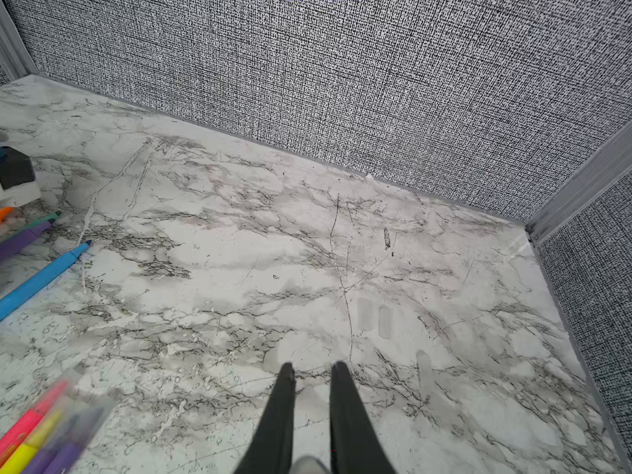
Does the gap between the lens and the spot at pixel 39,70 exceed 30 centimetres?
Yes.
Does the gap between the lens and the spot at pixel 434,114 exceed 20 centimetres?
Yes.
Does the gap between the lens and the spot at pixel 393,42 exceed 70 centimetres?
No.
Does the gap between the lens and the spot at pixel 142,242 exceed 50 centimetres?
No.
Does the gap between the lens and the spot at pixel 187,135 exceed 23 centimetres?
Yes.
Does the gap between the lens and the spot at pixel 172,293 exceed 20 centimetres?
Yes.
